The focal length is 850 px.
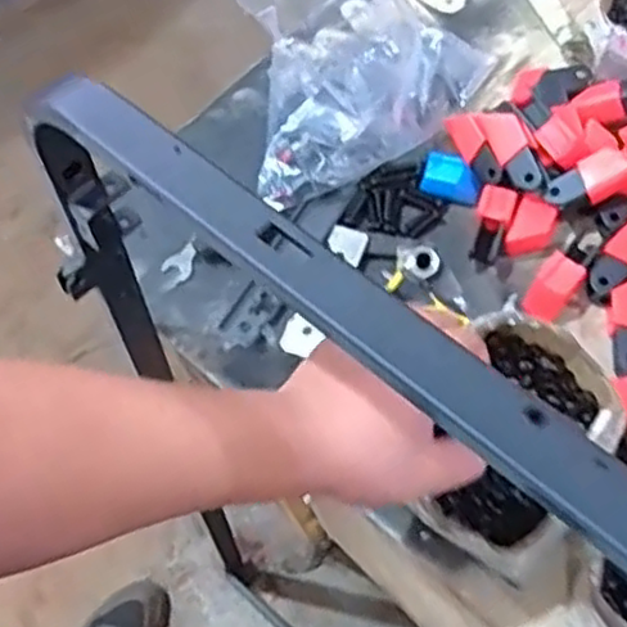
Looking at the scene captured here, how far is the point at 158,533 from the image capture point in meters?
1.44

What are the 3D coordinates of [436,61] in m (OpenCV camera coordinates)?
(0.120, -0.248, 0.807)

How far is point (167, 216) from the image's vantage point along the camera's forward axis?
0.75 metres

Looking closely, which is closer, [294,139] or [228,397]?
[228,397]

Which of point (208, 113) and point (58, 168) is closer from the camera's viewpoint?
point (58, 168)

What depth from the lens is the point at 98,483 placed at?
0.42 metres

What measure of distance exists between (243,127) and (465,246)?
0.852 ft

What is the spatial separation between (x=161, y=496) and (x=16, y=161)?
1456 millimetres

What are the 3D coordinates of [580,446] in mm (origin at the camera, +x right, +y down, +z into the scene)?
(104, 52, 329)

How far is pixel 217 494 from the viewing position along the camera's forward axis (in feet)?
1.50

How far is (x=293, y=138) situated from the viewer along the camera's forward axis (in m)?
0.76

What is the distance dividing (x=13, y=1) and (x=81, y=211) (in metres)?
1.76

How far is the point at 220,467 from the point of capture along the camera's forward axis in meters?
0.44

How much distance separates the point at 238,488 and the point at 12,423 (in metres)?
0.12

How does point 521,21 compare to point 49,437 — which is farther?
point 521,21

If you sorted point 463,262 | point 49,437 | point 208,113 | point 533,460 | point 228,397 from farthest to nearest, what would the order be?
1. point 208,113
2. point 463,262
3. point 228,397
4. point 49,437
5. point 533,460

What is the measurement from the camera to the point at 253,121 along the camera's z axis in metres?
0.84

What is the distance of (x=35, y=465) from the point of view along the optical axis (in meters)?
0.40

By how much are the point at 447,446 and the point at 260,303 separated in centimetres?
28.7

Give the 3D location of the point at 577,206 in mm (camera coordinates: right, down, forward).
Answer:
(234, -95, 729)

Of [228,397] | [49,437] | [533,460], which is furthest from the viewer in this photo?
[228,397]

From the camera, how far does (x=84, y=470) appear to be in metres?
0.41

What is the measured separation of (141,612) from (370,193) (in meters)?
0.84
